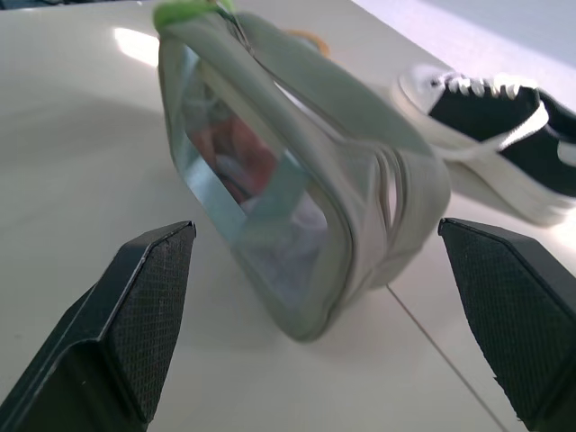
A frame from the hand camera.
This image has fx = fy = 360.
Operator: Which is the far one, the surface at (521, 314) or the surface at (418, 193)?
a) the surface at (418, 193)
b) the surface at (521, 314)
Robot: a
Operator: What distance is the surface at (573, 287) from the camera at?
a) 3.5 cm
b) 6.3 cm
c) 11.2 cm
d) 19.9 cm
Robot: b
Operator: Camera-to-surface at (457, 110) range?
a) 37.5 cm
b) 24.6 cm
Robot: a
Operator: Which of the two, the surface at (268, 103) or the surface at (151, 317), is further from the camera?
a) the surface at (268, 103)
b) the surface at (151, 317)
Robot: a
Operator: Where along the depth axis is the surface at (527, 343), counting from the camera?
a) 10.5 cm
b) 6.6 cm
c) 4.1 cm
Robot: b
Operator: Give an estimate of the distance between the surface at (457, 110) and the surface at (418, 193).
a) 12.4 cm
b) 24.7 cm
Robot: b
